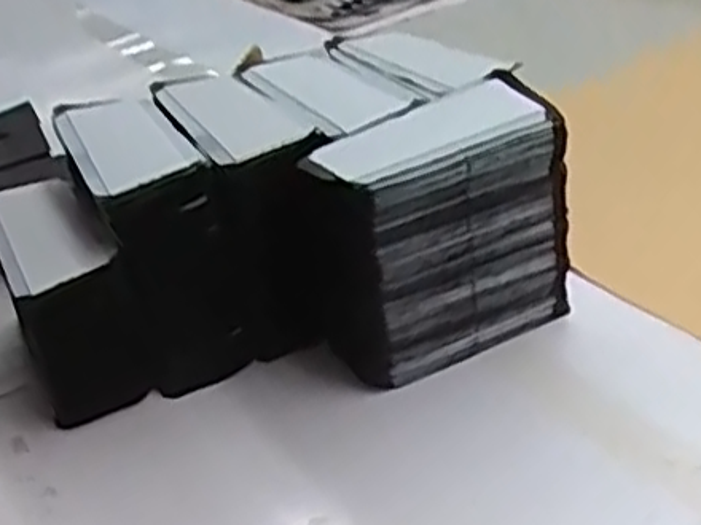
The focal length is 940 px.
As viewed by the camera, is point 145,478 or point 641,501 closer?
point 641,501

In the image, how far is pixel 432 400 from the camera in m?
0.617

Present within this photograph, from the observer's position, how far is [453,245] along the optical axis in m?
0.607

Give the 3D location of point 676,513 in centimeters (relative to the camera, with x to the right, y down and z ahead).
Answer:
(18.3, 14.1, 52.8)

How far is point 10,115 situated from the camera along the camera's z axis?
100.3 centimetres

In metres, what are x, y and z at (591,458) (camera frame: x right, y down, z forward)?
(0.146, 0.119, 0.568)

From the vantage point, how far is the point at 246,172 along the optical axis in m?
0.617

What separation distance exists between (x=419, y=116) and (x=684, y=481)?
28.4 centimetres

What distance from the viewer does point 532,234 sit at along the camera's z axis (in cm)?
63.8

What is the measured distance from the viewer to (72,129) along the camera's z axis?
2.418 feet

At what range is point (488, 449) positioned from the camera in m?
0.574

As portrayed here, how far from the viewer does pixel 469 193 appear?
0.592 m

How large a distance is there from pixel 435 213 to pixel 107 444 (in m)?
0.263

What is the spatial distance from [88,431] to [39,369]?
0.181ft

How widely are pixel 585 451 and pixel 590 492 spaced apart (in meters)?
0.034

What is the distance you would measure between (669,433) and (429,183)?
0.699ft

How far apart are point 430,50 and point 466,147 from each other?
0.684 metres

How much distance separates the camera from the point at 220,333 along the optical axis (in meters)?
0.619

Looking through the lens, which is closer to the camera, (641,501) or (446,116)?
(641,501)

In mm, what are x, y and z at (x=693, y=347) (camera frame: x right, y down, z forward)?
(224, 56, 616)
